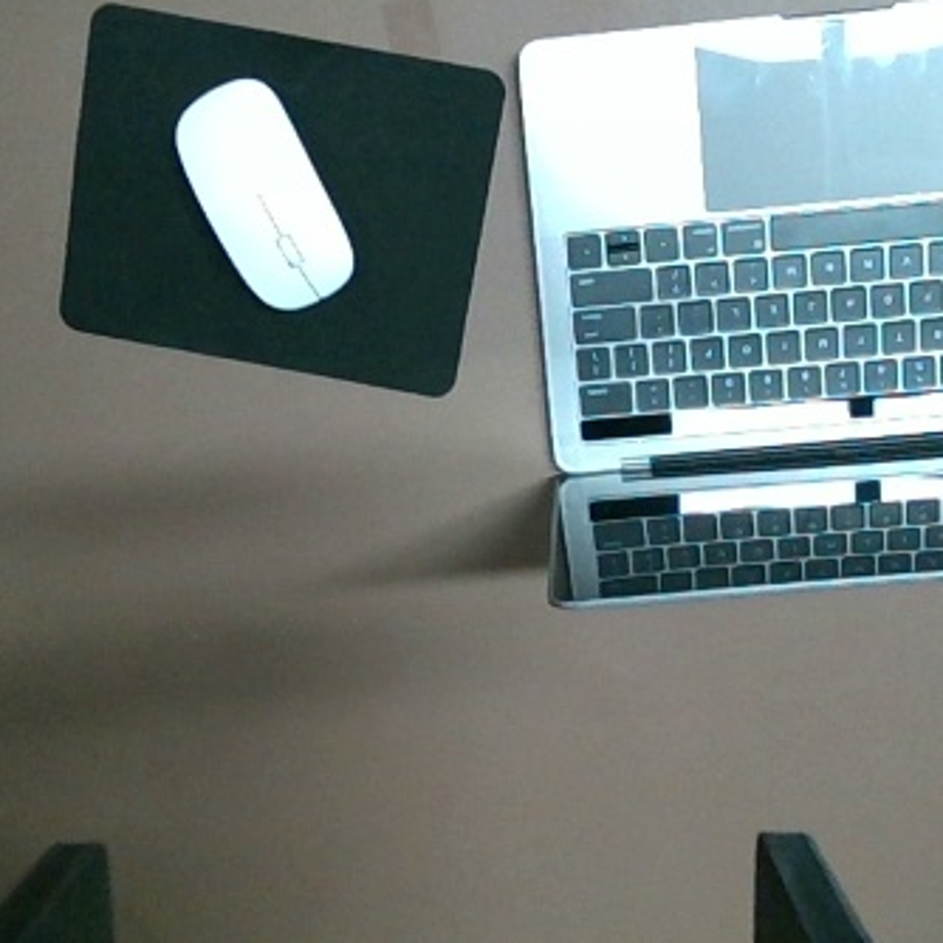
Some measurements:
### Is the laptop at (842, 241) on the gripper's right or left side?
The laptop at (842, 241)? right.

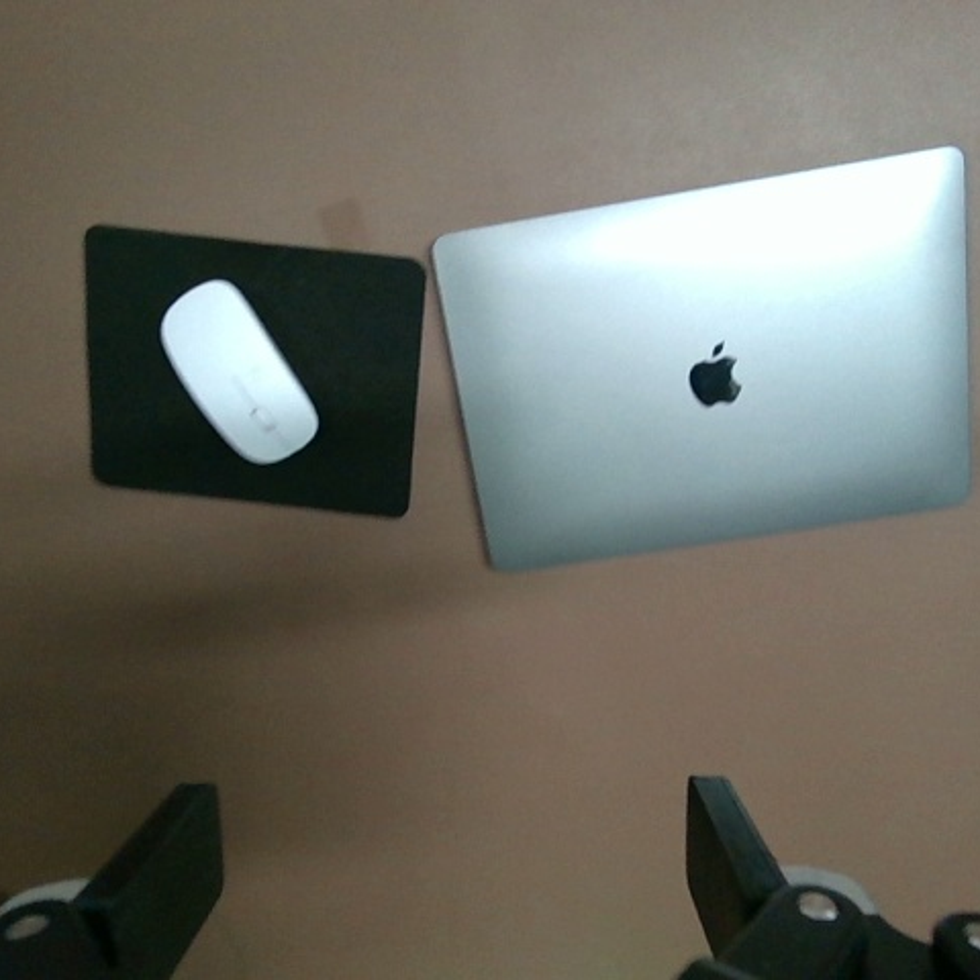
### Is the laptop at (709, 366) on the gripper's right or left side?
The laptop at (709, 366)? right.

